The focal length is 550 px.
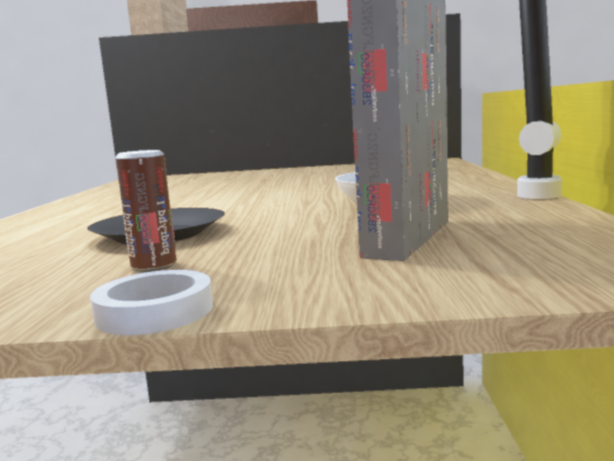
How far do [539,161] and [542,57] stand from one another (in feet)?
0.539

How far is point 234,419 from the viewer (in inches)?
67.81

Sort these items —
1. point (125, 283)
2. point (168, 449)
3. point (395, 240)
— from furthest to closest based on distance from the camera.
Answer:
point (168, 449) > point (395, 240) > point (125, 283)

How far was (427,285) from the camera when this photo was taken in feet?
1.702

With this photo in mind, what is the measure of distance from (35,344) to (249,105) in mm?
1284

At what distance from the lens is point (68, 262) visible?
2.304ft

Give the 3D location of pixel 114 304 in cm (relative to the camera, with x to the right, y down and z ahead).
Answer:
(-15.6, 6.0, 45.4)

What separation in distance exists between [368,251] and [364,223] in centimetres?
3.3

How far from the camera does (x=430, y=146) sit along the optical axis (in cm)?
68.1

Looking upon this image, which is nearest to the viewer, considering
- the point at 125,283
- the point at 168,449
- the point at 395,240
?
the point at 125,283

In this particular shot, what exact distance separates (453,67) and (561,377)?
2.982ft

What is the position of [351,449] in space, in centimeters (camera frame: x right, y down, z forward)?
(12.3, 60.5, 152.8)

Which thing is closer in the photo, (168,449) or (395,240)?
(395,240)

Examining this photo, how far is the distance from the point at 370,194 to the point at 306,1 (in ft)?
4.139

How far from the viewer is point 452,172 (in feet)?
4.332

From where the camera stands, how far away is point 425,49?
25.47 inches

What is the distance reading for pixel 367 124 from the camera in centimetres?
58.9

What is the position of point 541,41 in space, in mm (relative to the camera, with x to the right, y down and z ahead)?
(369, -298, 860)

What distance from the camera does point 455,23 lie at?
1576 millimetres

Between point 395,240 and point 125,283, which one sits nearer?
point 125,283

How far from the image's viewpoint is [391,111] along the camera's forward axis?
57.4 centimetres

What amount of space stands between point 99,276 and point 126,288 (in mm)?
131
